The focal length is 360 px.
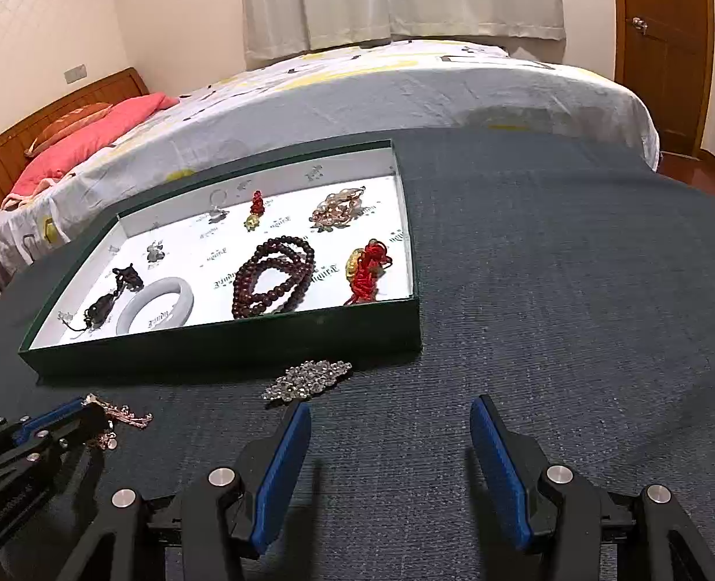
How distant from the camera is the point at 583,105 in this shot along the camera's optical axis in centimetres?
41.6

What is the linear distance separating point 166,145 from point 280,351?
615mm

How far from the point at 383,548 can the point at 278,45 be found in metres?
2.080

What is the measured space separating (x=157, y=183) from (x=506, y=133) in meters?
0.625

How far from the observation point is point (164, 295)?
9.92 inches

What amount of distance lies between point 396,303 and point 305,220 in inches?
6.32

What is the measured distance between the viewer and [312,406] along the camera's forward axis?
0.158 meters

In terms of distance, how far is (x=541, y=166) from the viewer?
12.42 inches

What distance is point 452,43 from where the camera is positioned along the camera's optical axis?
128.4cm

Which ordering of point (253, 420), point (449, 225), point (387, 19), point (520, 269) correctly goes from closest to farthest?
1. point (253, 420)
2. point (520, 269)
3. point (449, 225)
4. point (387, 19)

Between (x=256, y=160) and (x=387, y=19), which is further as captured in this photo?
(x=387, y=19)

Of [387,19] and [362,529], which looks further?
[387,19]

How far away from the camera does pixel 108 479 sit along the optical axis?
14.1 centimetres

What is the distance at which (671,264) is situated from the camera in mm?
174

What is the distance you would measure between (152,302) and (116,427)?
10.9cm

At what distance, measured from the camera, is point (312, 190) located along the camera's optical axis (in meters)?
0.326

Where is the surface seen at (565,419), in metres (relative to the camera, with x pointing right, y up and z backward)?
(0.087, -0.054, -0.125)

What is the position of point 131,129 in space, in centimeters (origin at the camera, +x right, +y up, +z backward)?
(-99.0, 70.9, -119.5)

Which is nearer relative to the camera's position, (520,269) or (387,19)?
(520,269)

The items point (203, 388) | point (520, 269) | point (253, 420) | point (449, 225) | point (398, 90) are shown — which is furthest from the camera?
point (398, 90)

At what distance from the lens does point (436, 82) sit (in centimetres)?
45.4

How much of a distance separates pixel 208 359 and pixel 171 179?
0.566 metres

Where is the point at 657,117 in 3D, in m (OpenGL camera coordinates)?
(1.795, 1.142, -1.406)
